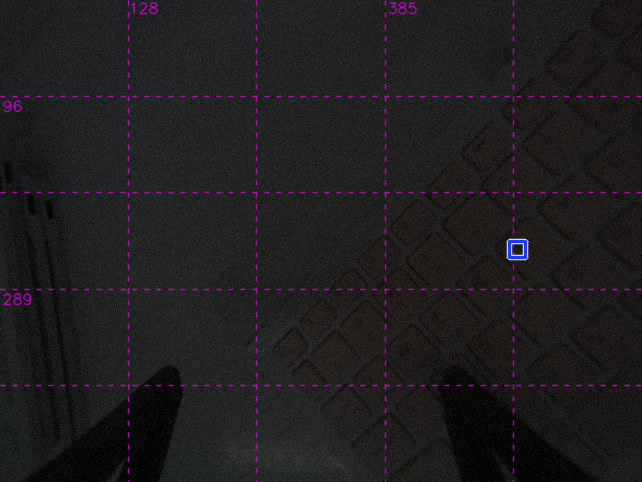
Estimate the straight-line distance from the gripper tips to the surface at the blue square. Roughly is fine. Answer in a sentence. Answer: Distance from the claw tips to the surface at the blue square is estimated at 8 cm.
